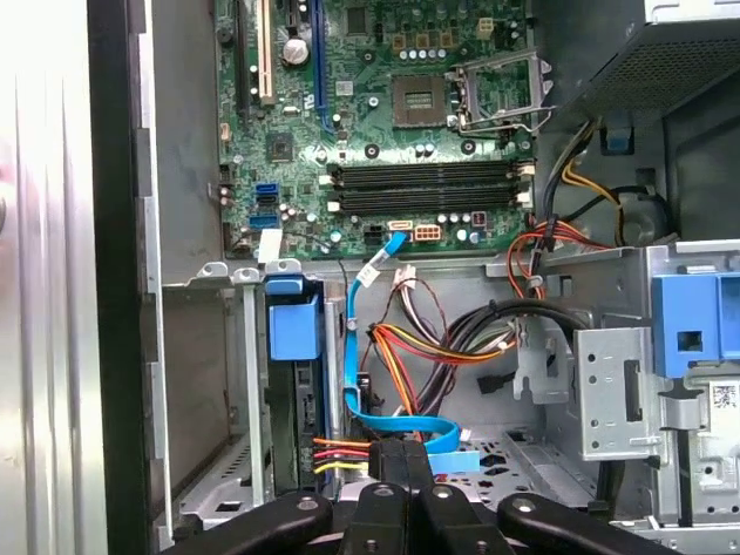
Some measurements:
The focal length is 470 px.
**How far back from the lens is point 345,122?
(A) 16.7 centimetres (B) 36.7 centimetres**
B

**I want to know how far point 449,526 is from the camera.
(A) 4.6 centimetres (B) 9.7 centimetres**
B

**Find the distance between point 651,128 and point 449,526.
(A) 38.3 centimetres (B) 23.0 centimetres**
A

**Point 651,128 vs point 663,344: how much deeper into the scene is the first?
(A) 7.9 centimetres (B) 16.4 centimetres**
B

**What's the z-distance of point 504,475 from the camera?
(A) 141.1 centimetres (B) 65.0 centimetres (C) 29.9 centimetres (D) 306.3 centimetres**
C

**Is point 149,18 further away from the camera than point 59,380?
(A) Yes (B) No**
B

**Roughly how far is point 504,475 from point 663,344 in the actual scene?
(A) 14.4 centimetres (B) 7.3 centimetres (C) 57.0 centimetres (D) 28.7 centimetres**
A

